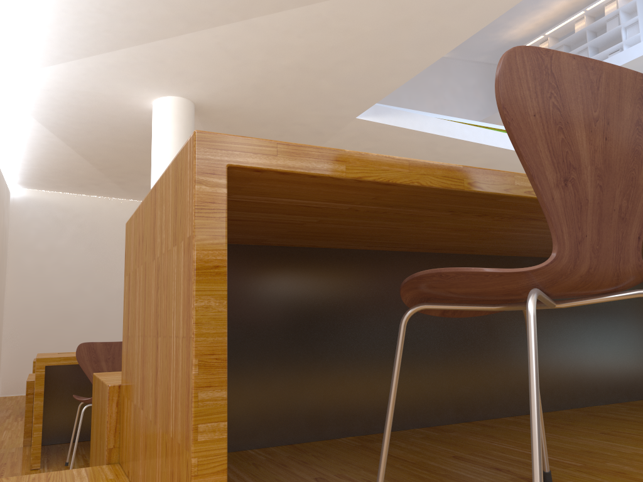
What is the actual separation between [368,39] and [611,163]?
4413 mm

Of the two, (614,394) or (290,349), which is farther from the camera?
(614,394)

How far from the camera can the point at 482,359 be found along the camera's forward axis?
189cm

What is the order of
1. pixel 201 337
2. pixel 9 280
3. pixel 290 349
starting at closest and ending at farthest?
pixel 201 337 → pixel 290 349 → pixel 9 280

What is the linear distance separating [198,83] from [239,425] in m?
4.55

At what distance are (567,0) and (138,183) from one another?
9172mm

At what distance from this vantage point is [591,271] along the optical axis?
0.80 m

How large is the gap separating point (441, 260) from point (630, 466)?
828mm

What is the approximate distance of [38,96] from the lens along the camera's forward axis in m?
5.50

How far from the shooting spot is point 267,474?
124cm

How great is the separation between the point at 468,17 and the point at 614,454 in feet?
13.6

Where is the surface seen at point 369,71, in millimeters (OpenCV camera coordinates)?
(471, -1660, 5464)

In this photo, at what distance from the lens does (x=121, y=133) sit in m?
6.59

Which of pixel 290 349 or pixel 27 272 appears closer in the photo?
pixel 290 349

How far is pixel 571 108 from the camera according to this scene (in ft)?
2.54

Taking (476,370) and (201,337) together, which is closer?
(201,337)

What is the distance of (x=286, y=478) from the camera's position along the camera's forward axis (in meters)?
1.20

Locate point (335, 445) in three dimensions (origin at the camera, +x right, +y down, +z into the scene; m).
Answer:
(0.04, 0.56, 1.52)

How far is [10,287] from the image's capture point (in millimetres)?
8639

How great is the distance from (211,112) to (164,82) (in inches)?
30.6

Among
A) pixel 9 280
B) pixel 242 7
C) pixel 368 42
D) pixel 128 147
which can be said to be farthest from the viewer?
pixel 9 280

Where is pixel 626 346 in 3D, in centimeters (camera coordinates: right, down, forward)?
(121, 42, 222)

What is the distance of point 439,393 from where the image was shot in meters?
1.79
